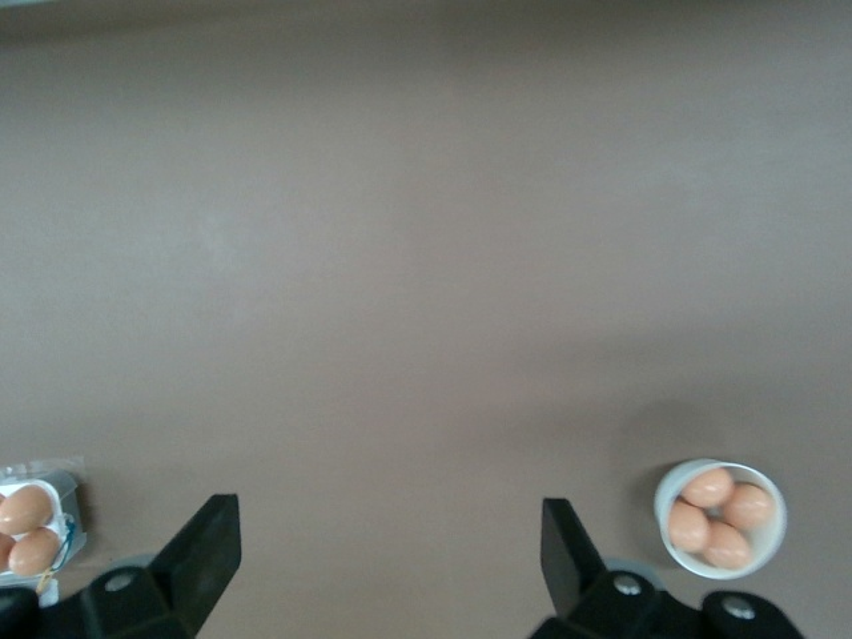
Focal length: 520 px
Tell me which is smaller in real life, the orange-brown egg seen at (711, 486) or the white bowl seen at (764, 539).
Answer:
The orange-brown egg
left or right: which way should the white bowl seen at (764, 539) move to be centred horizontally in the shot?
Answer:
Left
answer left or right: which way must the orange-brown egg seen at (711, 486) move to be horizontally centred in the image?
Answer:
Left
